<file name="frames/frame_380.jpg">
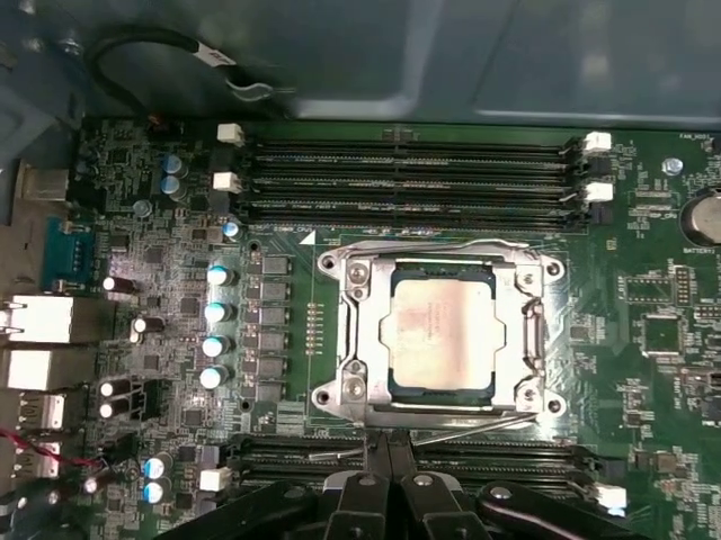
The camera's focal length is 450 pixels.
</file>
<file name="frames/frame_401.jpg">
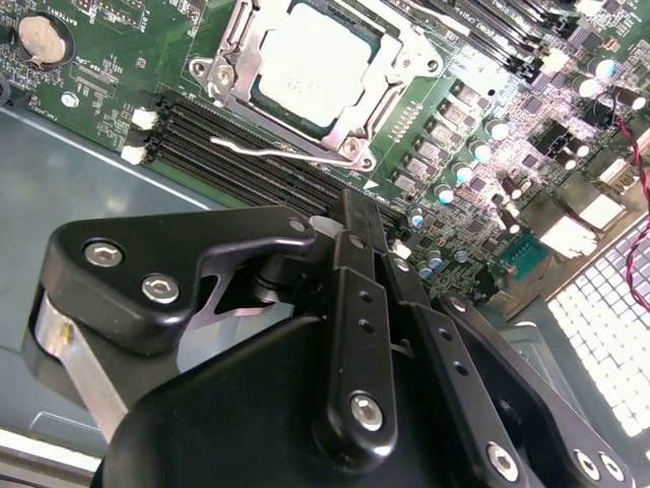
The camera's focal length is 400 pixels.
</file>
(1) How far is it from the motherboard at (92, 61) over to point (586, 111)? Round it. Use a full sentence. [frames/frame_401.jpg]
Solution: Going straight from the motherboard at (92, 61) to point (586, 111) covers 9 inches.
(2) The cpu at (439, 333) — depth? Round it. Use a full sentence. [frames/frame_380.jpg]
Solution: In camera coordinates, the cpu at (439, 333) has a depth of 7 inches.
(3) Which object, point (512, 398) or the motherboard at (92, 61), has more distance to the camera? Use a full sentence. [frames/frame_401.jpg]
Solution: Depth comparison of point (512, 398) and the motherboard at (92, 61): the farther is the motherboard at (92, 61).
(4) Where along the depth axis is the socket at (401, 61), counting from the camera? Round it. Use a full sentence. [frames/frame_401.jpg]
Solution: The photo places the socket at (401, 61) at a depth of 7 inches.
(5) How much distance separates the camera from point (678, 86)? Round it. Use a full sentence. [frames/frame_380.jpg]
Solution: Seen from the camera, point (678, 86) lies at a depth of 6 inches.
